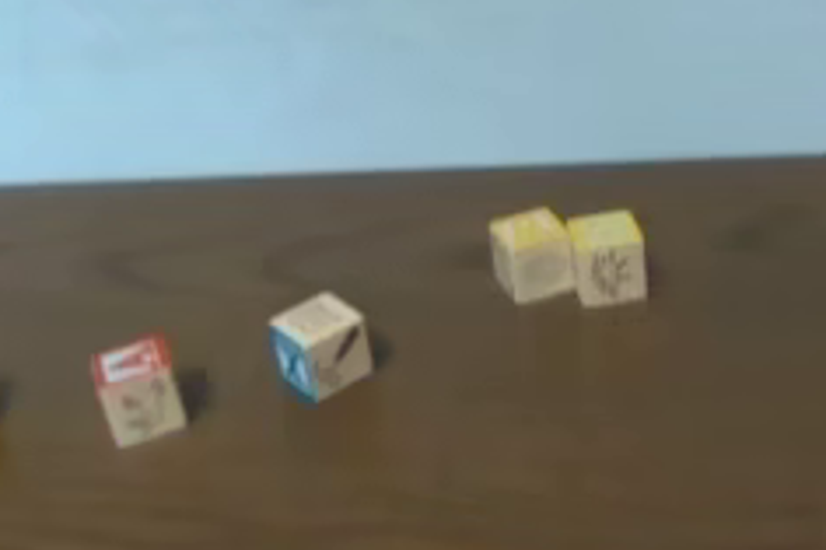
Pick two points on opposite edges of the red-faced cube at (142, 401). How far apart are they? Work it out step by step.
Physical span ≈ 3.7 cm
Edge pixels: (125, 348), (154, 434)
Apparent span = √((154 − 125)² + (434 − 348)²) = 91 px
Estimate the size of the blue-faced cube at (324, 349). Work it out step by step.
Physical span ≈ 3.9 cm
Edge pixels: (301, 303), (343, 388)
Apparent span = √((343 − 301)² + (388 − 303)²) = 95 px
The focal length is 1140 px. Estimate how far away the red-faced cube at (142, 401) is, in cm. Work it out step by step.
Distance = focal length × physical span ÷ apparent span = 1140 × 3.7 ÷ 91 = 46.4 cm
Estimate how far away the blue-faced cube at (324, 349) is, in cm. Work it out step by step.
Distance = focal length × physical span ÷ apparent span = 1140 × 3.9 ÷ 95 = 46.8 cm
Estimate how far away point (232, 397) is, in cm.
48.3
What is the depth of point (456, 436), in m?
0.441
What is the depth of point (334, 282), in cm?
55.6
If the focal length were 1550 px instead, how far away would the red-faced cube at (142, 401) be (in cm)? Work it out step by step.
Distance = focal length × physical span ÷ apparent span = 1550 × 3.7 ÷ 91 = 63.0 cm
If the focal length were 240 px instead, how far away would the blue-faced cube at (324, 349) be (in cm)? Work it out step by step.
Distance = focal length × physical span ÷ apparent span = 240 × 3.9 ÷ 95 = 9.9 cm
